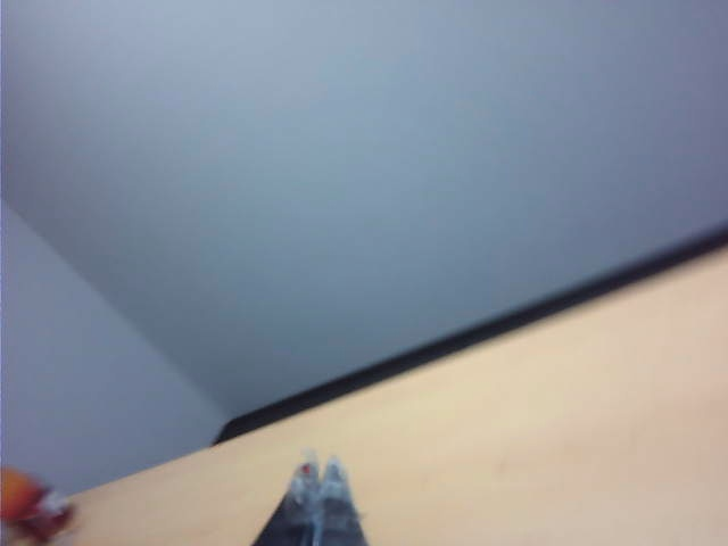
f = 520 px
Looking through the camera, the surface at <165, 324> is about 98.4 inches away.
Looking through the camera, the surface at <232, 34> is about 63.2 inches away.
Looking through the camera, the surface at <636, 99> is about 58.6 inches away.
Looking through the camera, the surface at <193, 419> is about 110.3 inches away.
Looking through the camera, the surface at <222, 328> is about 94.7 inches away.
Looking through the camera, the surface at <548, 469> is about 18.9 inches away.
